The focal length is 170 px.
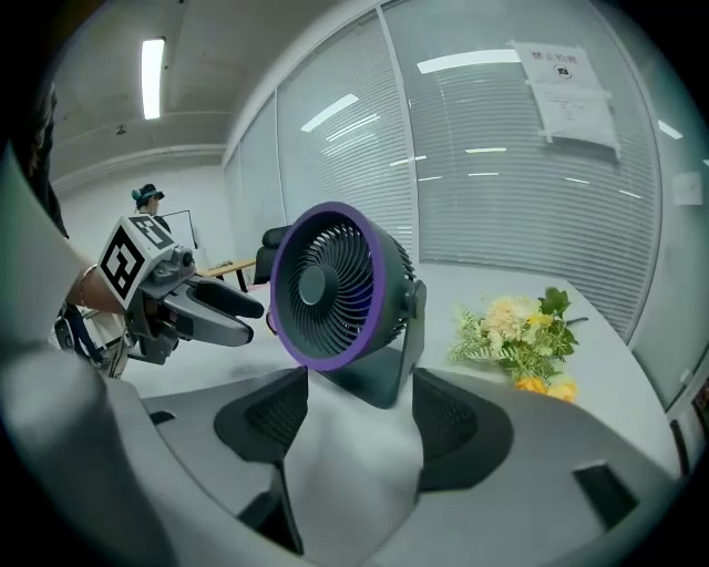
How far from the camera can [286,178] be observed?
1161 mm

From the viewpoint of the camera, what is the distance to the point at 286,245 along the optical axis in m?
0.179

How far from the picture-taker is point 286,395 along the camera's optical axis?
6.7 cm

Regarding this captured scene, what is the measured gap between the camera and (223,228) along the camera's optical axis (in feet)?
8.445

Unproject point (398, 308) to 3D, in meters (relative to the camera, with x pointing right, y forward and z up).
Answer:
(0.030, 0.123, -0.015)

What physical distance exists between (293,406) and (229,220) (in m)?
3.773

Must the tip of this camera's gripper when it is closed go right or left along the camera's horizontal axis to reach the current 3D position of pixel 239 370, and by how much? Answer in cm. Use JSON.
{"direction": "left", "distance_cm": 17.0}

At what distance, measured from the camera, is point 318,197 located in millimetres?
1013

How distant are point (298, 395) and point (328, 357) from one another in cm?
5.9

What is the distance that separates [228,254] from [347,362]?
12.021ft

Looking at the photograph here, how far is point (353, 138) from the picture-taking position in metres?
0.717

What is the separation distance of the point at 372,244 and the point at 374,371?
0.162 metres

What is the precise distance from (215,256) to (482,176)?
3.766 meters

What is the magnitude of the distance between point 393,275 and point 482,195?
2.230ft

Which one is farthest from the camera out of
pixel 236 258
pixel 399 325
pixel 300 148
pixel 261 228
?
pixel 236 258

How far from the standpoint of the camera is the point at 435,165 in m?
0.559

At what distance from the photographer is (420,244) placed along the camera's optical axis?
71.7cm

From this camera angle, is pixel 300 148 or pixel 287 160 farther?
pixel 287 160

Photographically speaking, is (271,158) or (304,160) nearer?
(304,160)

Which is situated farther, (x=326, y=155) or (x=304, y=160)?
(x=304, y=160)

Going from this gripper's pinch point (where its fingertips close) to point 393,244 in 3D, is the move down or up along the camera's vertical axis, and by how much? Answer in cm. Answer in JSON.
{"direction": "up", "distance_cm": 8.9}

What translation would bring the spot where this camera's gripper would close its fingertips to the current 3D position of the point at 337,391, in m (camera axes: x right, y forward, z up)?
(-0.017, 0.070, -0.066)

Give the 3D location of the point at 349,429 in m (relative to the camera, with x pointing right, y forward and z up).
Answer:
(-0.008, 0.132, -0.134)

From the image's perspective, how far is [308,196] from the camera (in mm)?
1069

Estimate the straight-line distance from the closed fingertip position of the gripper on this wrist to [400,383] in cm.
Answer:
6.7

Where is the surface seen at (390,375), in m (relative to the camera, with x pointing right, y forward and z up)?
(0.040, 0.189, -0.106)

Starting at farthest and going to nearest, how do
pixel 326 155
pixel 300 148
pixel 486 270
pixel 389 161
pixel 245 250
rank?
pixel 245 250 > pixel 300 148 > pixel 326 155 > pixel 389 161 > pixel 486 270
